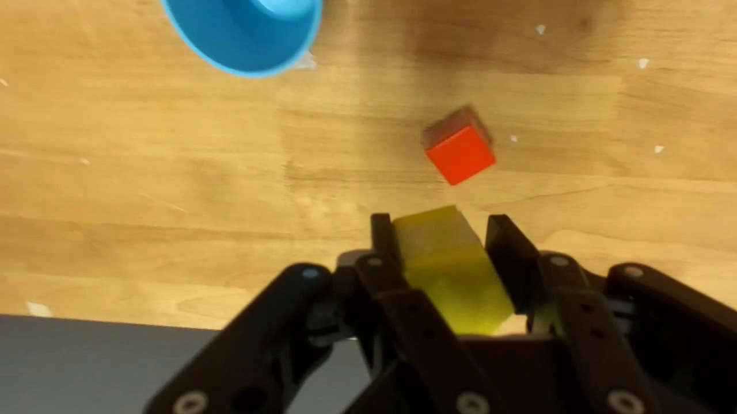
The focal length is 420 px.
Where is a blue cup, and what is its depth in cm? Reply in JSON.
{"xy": [249, 35], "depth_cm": 27.5}
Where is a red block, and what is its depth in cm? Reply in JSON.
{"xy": [456, 140], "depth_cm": 32.0}
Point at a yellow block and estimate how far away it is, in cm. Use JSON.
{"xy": [446, 263], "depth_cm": 13.9}
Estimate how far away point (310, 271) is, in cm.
11.7
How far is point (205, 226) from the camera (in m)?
0.433
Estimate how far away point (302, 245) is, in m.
0.433
